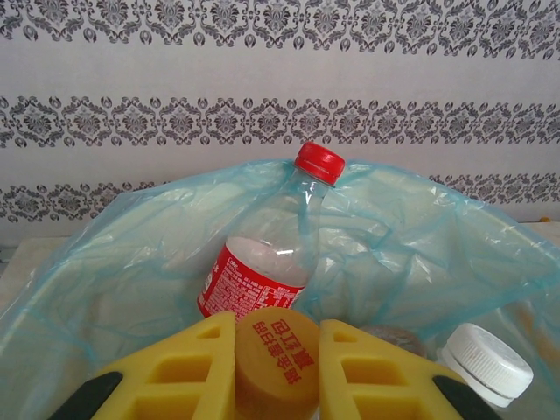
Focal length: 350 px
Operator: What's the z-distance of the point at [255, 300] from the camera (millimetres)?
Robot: 207
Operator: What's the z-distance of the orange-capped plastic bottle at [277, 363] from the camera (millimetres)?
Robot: 80
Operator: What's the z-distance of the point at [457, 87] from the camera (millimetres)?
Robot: 489
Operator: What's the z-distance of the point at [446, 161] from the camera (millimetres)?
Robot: 577
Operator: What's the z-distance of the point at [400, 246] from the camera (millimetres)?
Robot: 240
